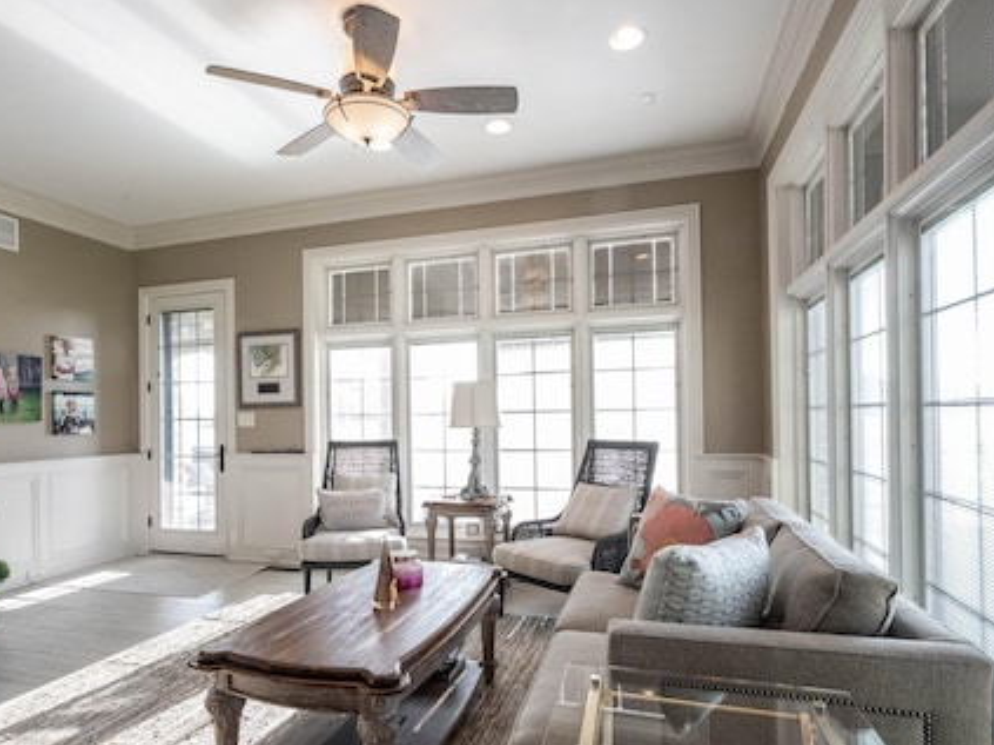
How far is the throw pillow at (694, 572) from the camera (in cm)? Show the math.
Opposite edges: (641, 581), (768, 581)
Actual span ≈ 34.4 cm
Span in the image = 768 - 641 = 127 px
Focal length ≈ 620 px
Distance from the camera = focal length · actual span / span in the image = 620 · 34.4 / 127 = 167.9 cm
